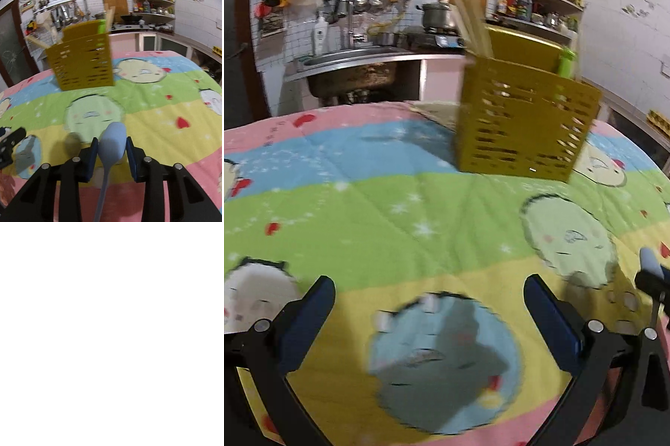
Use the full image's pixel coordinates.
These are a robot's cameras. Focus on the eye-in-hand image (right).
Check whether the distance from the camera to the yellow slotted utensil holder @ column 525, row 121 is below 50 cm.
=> yes
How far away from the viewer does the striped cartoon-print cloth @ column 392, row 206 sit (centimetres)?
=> The depth is 20.4 cm.
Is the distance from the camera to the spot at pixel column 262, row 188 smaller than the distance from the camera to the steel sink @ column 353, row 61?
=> yes
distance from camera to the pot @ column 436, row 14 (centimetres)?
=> It's about 85.4 cm away.
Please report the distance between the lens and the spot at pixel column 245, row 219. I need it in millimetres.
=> The spot at pixel column 245, row 219 sits about 166 mm away.
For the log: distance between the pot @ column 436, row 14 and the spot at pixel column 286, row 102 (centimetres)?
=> Approximately 104.3 cm.
